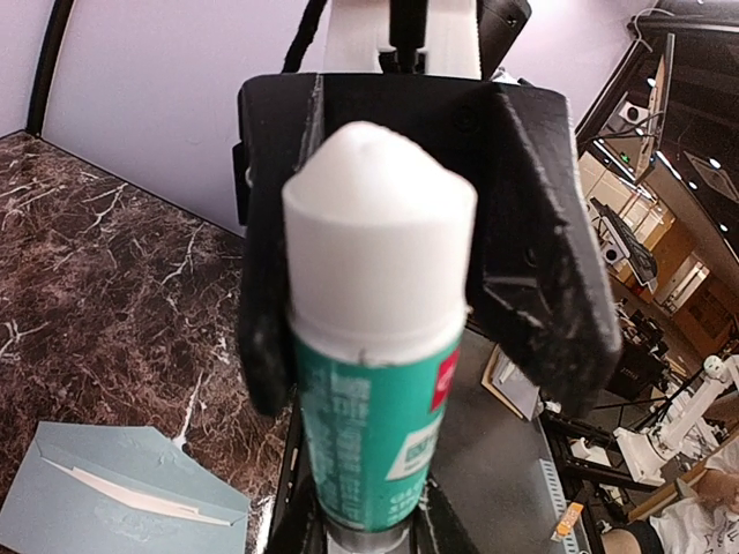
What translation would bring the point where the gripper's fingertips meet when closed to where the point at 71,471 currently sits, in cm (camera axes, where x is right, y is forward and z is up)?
(-25.7, 16.4, -11.6)

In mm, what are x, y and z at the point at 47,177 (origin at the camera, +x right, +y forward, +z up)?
(-535, 519, 174)

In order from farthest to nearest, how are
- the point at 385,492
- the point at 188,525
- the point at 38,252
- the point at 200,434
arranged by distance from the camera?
the point at 38,252, the point at 200,434, the point at 188,525, the point at 385,492

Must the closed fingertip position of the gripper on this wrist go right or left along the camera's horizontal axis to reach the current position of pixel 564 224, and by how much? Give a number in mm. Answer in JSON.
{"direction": "right", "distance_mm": 30}

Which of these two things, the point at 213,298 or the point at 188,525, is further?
the point at 213,298

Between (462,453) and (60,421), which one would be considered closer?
(60,421)

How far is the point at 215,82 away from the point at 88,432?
586 millimetres

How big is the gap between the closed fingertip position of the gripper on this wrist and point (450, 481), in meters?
0.467

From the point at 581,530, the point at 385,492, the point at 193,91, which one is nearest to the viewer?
the point at 385,492

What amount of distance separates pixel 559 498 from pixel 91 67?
1180 mm

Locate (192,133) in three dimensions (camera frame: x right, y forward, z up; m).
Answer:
(-0.311, 0.658, 0.270)

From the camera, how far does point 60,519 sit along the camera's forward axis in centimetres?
22.1

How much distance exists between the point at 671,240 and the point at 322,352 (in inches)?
223.83

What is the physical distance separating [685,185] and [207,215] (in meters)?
5.686

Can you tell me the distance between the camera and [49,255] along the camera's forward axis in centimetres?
41.8

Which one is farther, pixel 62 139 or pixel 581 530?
pixel 62 139

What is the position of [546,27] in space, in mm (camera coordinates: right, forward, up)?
(322, 536, 434)

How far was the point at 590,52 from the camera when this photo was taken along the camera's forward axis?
54.9 cm

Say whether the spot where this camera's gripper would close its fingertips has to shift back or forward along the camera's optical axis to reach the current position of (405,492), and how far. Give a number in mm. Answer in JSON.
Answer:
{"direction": "back", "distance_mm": 29}

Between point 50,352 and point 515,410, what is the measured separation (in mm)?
746

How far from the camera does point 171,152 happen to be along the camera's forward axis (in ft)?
2.224

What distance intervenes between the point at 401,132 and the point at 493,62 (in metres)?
0.106

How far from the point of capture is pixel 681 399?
7.641ft

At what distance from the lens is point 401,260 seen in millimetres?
38

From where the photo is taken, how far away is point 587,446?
27.64 inches

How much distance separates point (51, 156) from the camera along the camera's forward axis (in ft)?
1.844

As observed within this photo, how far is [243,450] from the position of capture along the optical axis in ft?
1.252
